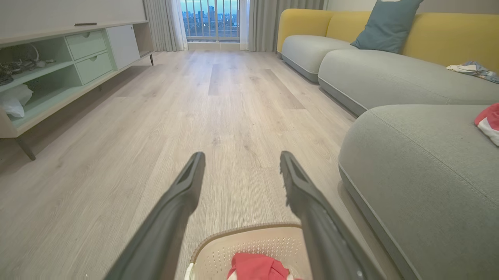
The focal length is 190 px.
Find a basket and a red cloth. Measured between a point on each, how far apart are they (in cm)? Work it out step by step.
Basket: at (273, 240), depth ≈ 46.7 cm
Red cloth: at (255, 266), depth ≈ 43.7 cm
Gap in the image plane ≈ 6.4 cm
Depth gap = 46.7 − 43.7 = 3.0 cm
Distance = √(gap in the image plane² + depth gap²) = √(6.4² + 3.0²) = 7.1 cm
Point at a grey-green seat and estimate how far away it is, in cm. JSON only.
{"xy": [420, 158], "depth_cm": 39.7}
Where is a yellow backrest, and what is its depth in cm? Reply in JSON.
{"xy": [453, 38], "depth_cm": 112.8}
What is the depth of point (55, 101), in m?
0.942
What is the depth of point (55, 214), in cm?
60.9
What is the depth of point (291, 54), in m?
2.327
